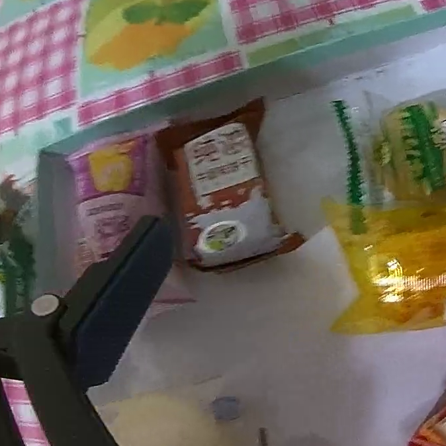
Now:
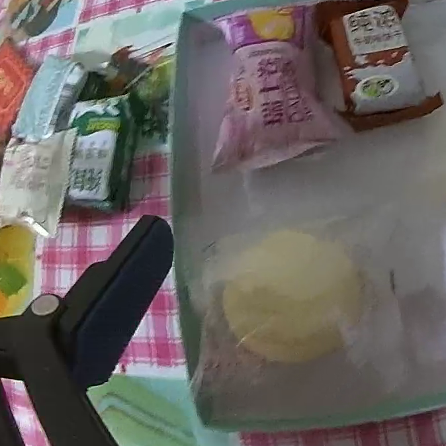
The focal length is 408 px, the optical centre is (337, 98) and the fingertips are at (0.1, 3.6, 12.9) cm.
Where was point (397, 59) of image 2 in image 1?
[244, 197]
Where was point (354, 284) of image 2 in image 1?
out of view
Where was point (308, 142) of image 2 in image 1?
[157, 305]
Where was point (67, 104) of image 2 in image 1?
out of view
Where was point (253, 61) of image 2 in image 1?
[91, 221]
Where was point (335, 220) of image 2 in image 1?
[198, 380]
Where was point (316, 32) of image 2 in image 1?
[164, 162]
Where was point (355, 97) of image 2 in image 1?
[199, 251]
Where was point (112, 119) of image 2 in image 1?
out of view
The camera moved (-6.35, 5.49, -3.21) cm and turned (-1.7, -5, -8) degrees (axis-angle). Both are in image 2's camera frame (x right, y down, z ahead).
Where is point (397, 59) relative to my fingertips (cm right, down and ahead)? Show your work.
In image 1: (244, 197)
Lens distortion: small
With the camera's turn undone = (244, 197) rotated by (1.7, 5, 8) degrees = (270, 172)
Shift in x = 270 - 397 = -127 px
Pixels from centre = 270 - 337 = -67 px
Depth = (focal length · move right - pixels from centre · move ahead) / shift = (408 · (-6.35) - (-67) · (-3.21)) / (-127) = (-2590.8 - 215.07) / (-127) = -2805.87 / (-127) = 22.1 cm
Right of the camera = (x - centre x) · depth / focal length = (397 - 337) · 22.1 / 408 = 3.2 cm
Down from the camera = (y - centre y) · depth / focal length = (59 - 98) · 22.1 / 408 = -2.1 cm
Offset = (right, down, depth) - fingertips = (3.2, -2.1, 22.1) - (0.1, 3.6, 12.9) = (3.1, -5.7, 9.2) cm
Is that point where the fingertips would close? no
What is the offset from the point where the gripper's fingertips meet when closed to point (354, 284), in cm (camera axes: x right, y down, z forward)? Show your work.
In image 1: out of view, so can't triangulate
Estimated depth ≈ 15.0 cm
Right of the camera ≈ 0.6 cm
Down from the camera ≈ 7.4 cm
Offset = (right, down, depth) - fingertips = (0.6, 7.4, 15.0) - (0.1, 3.6, 12.9) = (0.5, 3.8, 2.1) cm
Is that point where the fingertips would close? no
